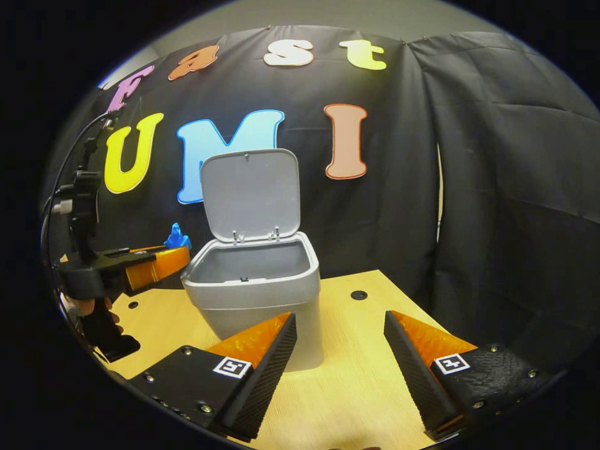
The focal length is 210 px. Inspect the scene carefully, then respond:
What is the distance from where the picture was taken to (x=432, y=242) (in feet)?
1.98

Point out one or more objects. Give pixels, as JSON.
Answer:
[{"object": "desk", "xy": [360, 380]}]

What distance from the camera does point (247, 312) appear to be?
0.24m

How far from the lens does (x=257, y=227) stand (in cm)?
40.4

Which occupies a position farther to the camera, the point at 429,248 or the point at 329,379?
the point at 429,248

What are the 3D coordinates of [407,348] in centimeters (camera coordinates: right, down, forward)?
(5.7, 8.0, 7.9)

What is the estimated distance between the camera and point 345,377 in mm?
277

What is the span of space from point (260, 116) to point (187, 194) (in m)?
0.34

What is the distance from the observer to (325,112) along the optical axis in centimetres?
53.6

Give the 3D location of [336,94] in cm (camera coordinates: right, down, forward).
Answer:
(9.6, -50.0, 52.7)

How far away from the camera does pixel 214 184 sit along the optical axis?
356 mm

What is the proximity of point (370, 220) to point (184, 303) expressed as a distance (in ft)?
2.46

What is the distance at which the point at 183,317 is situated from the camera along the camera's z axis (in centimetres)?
48.0

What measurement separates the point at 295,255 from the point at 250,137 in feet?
1.33

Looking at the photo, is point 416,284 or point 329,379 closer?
point 329,379

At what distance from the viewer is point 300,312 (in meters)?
0.25

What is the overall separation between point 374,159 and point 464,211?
36.1 centimetres

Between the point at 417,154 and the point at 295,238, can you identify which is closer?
the point at 295,238
